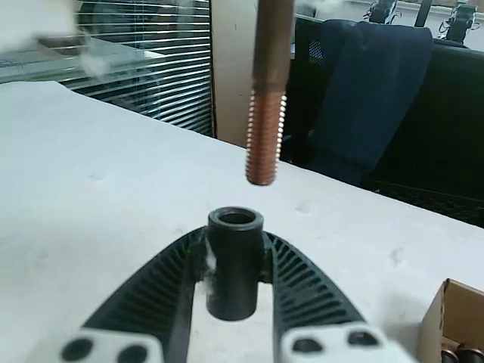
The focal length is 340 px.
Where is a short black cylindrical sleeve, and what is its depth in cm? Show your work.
Location: (235, 276)
Opposite edges: (234, 207), (235, 320)
Size in the image = √((235 − 234)² + (320 − 207)²) = 113 px
True size ≈ 4.2 cm
Distance = focal length × true size / size in the image = 340 × 4.2 / 113 = 12.6 cm
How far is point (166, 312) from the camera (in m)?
0.087
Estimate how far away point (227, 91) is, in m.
1.250
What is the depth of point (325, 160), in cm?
51.6
